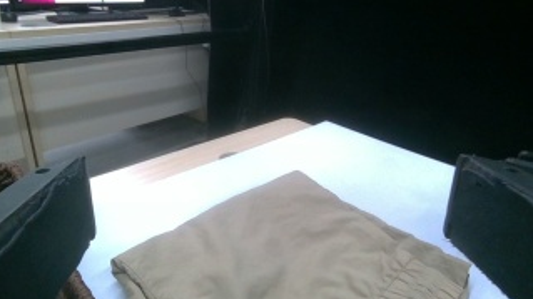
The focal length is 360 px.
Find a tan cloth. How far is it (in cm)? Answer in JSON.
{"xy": [284, 269], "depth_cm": 36.0}
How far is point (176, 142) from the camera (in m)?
1.937
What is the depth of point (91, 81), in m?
1.519
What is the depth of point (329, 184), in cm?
53.6
